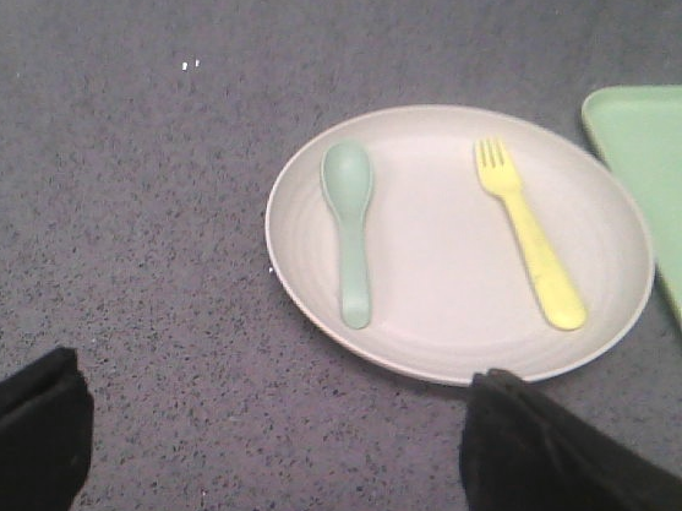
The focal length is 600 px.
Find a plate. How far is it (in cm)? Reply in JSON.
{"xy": [457, 314], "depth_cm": 35.5}
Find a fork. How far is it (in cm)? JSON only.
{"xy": [561, 302], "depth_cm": 34.2}
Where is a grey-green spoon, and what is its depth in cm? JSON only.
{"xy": [345, 169], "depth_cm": 40.8}
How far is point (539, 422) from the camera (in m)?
0.085
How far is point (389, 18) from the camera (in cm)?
57.3
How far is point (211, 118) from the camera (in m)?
0.486
